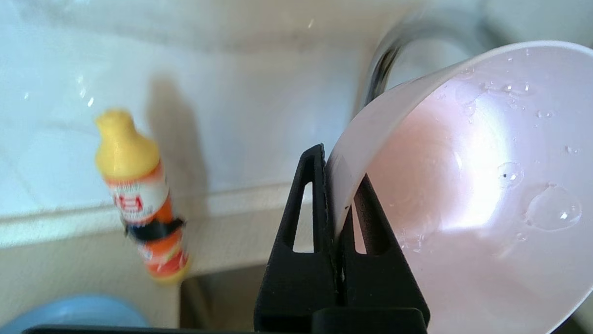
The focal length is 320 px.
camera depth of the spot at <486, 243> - 0.165 m
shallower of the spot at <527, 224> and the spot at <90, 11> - the spot at <527, 224>
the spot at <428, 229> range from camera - 0.170 m
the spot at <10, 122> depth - 0.370 m
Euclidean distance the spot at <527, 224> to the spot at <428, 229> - 0.046 m
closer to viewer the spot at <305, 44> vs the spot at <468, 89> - the spot at <468, 89>
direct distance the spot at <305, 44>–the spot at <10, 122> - 0.361 m
